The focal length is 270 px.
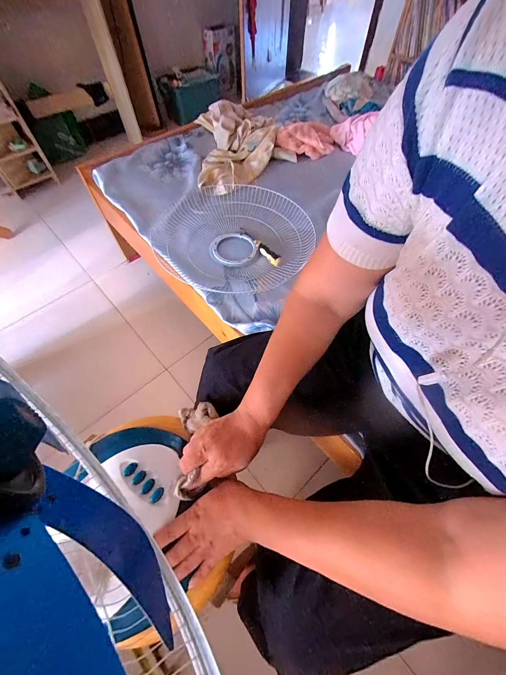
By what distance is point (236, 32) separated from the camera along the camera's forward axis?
190.1 centimetres

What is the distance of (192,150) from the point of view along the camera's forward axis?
0.99m

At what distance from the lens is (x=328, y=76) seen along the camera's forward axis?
4.160 feet

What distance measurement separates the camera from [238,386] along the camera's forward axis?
1.601 ft

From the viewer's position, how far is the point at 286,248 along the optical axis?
0.76 metres

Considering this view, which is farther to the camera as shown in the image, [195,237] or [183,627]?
[195,237]

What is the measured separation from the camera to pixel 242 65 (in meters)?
1.98

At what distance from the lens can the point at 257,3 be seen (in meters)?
1.68

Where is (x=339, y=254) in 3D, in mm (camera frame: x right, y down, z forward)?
(93, -89, 292)

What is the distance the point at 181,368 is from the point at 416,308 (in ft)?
2.92

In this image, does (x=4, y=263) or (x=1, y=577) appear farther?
(x=4, y=263)

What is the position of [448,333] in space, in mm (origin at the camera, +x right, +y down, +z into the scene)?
(159, -3, 221)

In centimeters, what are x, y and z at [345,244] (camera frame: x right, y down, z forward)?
(9.6, -9.6, 27.9)

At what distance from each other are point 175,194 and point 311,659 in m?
1.14

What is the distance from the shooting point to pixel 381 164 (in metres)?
0.22

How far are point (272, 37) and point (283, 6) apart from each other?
167mm

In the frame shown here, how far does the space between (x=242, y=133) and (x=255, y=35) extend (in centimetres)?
159.6

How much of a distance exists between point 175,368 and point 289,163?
85.9 centimetres

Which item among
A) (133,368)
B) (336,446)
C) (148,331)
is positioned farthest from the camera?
(148,331)

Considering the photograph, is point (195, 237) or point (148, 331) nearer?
point (195, 237)

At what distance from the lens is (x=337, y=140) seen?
1.02 m

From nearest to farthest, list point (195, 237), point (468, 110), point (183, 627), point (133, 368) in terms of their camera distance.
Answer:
point (468, 110) → point (183, 627) → point (195, 237) → point (133, 368)

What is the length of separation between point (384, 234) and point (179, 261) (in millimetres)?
574
